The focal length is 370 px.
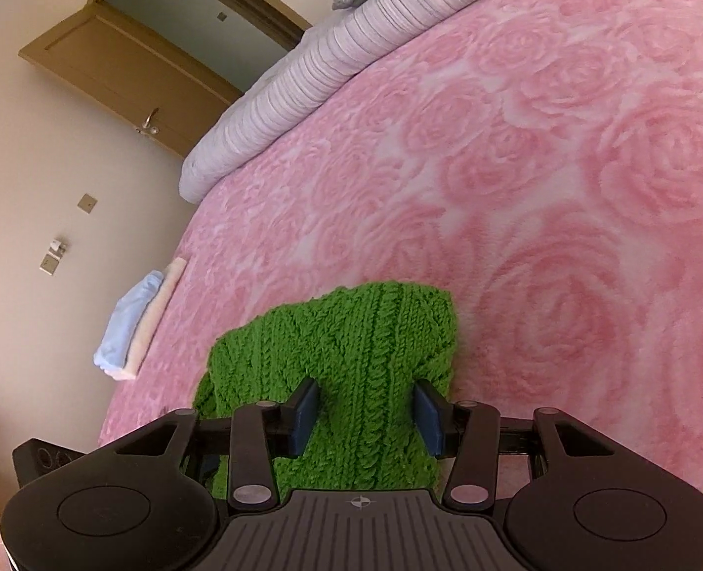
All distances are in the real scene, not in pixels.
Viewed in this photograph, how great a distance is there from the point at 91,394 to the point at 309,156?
165.2 centimetres

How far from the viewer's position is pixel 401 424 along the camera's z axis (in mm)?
133

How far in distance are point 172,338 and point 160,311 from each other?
192 millimetres

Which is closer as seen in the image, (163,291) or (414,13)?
(414,13)

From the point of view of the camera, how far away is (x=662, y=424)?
9.5 cm

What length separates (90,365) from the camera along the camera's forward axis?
57.92 inches

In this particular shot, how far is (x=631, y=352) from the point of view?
12.0cm

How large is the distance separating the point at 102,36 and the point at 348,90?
7.330 feet

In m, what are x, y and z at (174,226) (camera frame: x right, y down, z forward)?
(-1.010, -0.344, 1.933)

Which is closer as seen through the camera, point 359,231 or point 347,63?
point 359,231

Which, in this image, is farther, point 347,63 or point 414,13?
point 347,63

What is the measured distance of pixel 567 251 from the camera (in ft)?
0.560

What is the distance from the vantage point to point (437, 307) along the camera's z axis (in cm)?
15.5

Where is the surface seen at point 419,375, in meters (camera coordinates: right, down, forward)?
(0.026, 0.035, 0.139)

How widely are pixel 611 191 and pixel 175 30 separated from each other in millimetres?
3831

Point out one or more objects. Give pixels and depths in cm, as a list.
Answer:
- wooden door [129,76]: 166.0 cm

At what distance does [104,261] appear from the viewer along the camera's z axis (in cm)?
162.0

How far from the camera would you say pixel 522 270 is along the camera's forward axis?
7.36 inches
